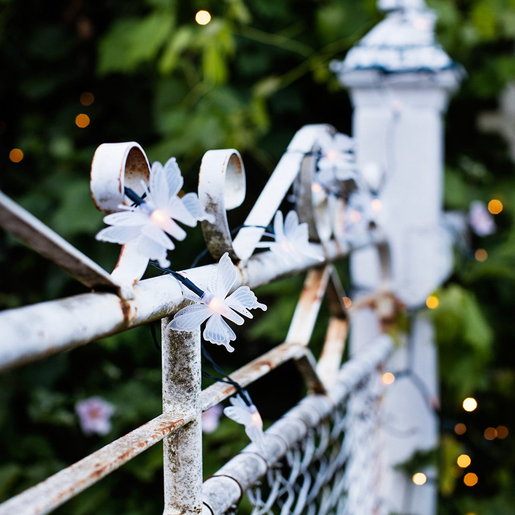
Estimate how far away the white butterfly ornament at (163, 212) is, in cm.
78.4
